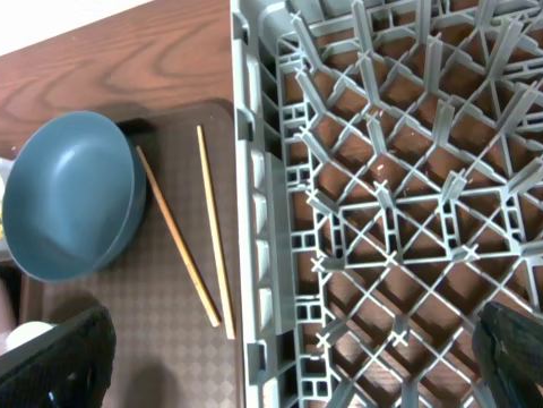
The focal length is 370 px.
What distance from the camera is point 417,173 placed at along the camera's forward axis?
1.076 feet

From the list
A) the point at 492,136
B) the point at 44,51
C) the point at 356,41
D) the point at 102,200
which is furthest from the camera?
the point at 44,51

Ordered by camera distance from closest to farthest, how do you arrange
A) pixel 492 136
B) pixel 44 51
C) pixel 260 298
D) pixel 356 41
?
pixel 260 298 → pixel 492 136 → pixel 356 41 → pixel 44 51

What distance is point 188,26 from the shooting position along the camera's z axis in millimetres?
479

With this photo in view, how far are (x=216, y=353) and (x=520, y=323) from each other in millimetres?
351

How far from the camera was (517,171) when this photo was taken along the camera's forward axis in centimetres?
30.2

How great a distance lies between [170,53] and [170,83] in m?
0.043

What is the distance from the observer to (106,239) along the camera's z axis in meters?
0.459

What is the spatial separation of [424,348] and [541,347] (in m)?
0.270

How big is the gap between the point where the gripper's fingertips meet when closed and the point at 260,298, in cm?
20.1

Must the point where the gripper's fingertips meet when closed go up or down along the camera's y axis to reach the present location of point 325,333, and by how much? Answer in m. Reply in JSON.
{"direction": "down", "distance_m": 0.081}

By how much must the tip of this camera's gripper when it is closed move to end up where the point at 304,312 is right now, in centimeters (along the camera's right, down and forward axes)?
(2.8, 6.9, 25.5)

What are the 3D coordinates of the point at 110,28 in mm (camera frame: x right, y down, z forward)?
(-230, -250, 531)

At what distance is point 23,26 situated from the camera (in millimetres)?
552

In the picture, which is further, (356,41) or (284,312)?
(356,41)

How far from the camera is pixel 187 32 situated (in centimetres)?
47.8

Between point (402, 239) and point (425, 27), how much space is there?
19.6cm

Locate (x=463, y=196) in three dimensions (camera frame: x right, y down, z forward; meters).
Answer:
(0.169, -0.006, 0.314)

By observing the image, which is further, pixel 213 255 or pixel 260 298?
pixel 213 255

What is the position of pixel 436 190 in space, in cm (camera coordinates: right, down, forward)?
(14.9, -1.2, 32.5)

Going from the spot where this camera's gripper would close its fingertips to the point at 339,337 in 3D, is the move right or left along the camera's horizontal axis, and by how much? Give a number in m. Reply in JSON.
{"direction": "right", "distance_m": 0.058}

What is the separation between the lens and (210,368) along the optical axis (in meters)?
0.384

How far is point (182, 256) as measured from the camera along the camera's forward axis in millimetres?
415

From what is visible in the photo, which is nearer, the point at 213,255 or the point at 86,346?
the point at 86,346

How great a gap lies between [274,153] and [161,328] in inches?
9.07

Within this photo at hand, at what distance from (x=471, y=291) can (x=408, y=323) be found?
5.9cm

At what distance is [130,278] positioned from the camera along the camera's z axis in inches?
17.34
